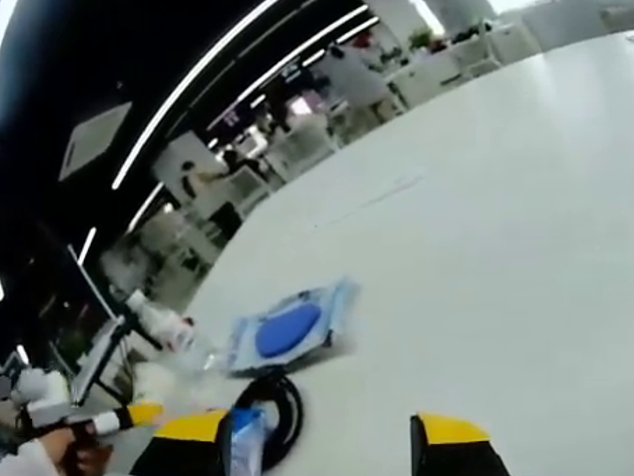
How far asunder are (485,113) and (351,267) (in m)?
0.467

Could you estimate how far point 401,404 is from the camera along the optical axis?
19.7cm

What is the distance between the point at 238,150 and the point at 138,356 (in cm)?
267.1

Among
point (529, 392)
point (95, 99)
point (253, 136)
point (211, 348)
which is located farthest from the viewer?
point (253, 136)

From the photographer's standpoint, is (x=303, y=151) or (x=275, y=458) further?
(x=303, y=151)

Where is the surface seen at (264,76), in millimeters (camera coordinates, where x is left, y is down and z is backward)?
(957, -3075, -4897)

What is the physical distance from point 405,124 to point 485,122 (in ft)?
1.150

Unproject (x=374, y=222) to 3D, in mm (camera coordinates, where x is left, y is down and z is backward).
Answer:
(-92, -25, -464)

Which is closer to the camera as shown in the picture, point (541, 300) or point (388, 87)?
point (541, 300)

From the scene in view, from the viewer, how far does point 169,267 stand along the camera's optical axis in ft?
14.634

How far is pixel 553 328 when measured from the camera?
156 millimetres

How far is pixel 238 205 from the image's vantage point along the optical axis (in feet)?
10.432

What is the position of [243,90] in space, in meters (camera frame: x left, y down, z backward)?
(1.345, -2.818, -4.939)

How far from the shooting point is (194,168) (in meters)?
3.276

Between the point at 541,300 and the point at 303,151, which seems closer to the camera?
the point at 541,300

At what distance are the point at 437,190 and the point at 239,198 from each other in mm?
2928

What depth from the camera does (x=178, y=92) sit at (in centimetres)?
351.2

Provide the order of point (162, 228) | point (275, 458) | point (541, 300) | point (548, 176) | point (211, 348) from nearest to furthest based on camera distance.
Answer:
point (541, 300) < point (275, 458) < point (548, 176) < point (211, 348) < point (162, 228)

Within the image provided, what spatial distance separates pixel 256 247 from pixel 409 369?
2.061ft

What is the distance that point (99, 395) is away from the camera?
1191 millimetres

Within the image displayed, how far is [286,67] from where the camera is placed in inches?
118.79

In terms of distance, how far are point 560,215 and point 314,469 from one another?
1.091ft

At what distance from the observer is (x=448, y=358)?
20.3 cm
